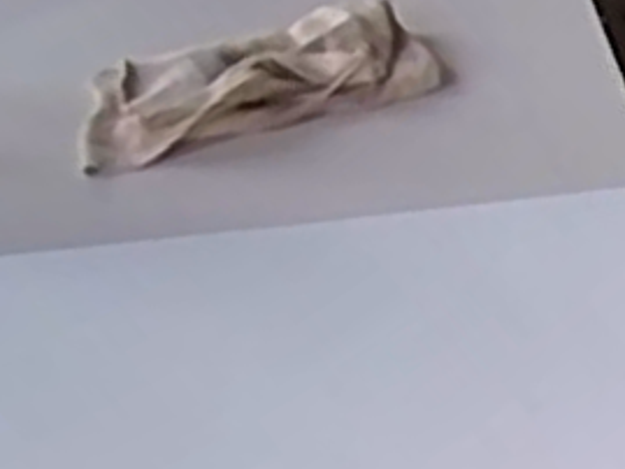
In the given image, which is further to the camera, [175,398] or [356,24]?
[356,24]

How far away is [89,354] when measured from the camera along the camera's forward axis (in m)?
0.70

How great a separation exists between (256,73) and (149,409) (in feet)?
0.78

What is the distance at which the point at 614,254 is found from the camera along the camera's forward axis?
74.6 cm

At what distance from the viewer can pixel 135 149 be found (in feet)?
2.78

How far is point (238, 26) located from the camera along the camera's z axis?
1.10 metres

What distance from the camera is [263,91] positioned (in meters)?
0.87

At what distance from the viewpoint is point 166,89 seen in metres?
0.88

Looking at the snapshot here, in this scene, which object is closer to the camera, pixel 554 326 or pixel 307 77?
pixel 554 326

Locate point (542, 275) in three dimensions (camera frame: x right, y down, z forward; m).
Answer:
(0.113, 0.020, 0.741)

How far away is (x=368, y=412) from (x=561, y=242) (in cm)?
12.8

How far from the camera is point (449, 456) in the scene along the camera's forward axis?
0.78 m

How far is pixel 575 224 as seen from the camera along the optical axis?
0.73 m

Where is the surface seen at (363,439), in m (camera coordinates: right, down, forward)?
(0.026, 0.103, 0.759)

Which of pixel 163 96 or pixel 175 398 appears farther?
pixel 163 96

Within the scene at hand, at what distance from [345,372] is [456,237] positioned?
8.6 centimetres

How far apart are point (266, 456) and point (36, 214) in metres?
0.19

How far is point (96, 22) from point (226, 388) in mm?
386

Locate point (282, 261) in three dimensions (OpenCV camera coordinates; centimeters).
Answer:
(-1.4, 1.3, 72.2)

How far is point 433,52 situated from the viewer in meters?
0.93

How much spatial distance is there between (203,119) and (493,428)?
236 millimetres
